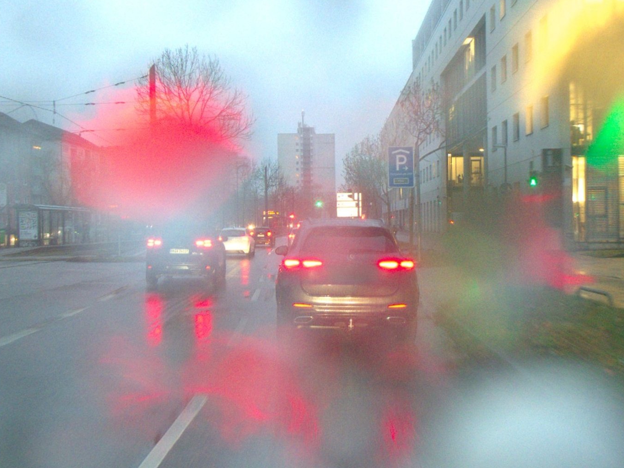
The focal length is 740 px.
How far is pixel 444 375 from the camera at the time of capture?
8419mm

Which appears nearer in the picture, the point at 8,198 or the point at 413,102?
the point at 413,102

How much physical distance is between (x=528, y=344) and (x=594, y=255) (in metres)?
20.9

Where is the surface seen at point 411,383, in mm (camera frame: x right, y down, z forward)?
(1156, 1656, 8605)

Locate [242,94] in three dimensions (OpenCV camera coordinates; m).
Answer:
(-4.32, -8.29, 46.41)

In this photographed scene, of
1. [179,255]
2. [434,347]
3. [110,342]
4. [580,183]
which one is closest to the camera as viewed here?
[434,347]

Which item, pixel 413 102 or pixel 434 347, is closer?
pixel 434 347

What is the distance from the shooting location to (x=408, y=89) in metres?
32.3

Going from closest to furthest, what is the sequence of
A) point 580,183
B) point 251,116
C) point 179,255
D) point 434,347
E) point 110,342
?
point 434,347 → point 110,342 → point 179,255 → point 580,183 → point 251,116

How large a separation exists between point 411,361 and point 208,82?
36479mm

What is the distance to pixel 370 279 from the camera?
8787mm

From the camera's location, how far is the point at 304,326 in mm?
8757

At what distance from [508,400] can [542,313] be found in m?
4.01

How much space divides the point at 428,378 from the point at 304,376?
145cm

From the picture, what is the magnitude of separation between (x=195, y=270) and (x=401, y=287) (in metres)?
10.9

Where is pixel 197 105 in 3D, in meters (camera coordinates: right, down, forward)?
(-6.96, -7.52, 45.68)

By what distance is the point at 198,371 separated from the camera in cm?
815

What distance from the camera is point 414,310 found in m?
8.78

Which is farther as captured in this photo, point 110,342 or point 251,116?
point 251,116

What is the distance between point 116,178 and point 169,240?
5386 centimetres

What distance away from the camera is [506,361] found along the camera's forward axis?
821 centimetres

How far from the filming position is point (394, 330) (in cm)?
873

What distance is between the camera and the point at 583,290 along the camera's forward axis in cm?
1288
